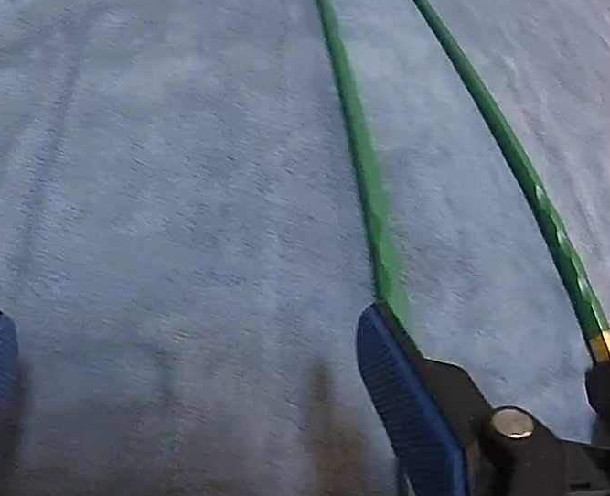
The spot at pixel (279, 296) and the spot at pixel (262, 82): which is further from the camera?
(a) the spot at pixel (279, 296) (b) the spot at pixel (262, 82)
b
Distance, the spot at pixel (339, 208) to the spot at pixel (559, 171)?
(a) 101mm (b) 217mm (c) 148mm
a
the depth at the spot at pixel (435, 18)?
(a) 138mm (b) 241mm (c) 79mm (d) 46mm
b
